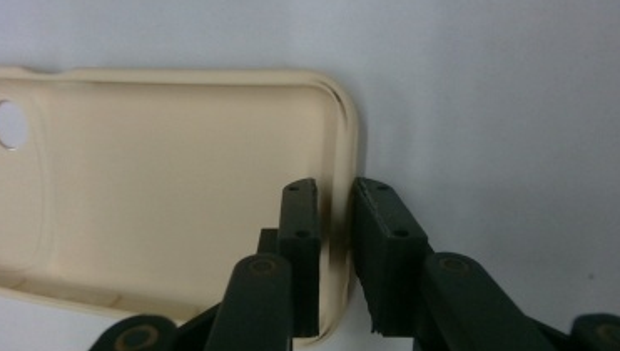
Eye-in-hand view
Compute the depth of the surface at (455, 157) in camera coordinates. About 101 millimetres
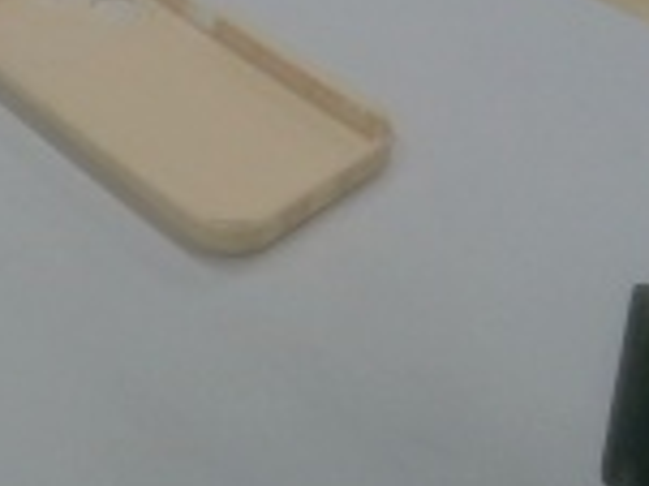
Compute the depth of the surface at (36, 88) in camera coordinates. About 305 millimetres
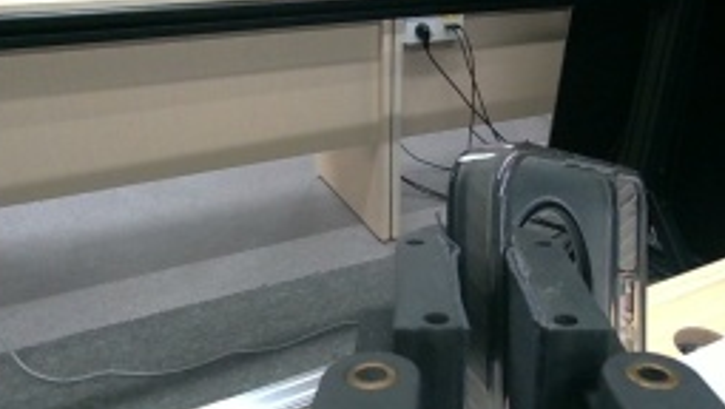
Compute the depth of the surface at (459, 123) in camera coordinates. About 1809 millimetres
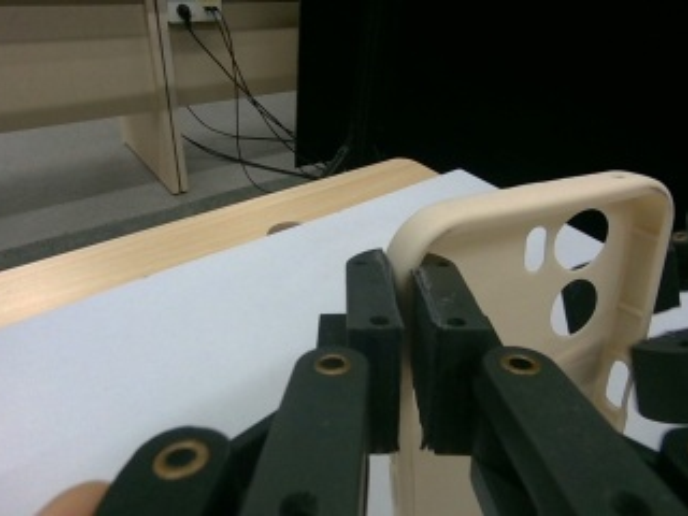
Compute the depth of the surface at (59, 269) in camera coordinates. About 418 millimetres
